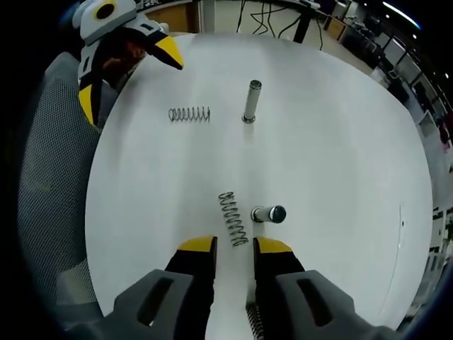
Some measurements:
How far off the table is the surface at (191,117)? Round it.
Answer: The surface at (191,117) is 0 centimeters above the table.
